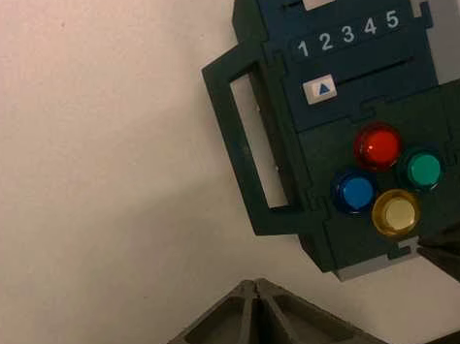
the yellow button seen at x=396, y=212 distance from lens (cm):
28.2
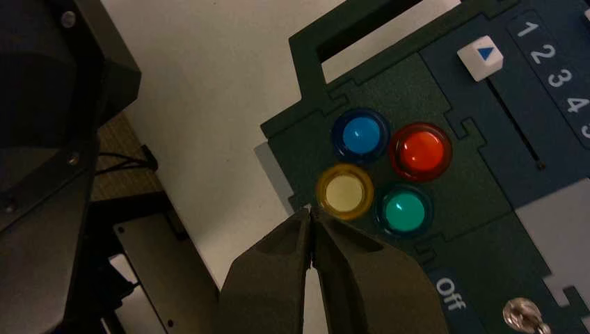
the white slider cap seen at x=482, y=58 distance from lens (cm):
14.3
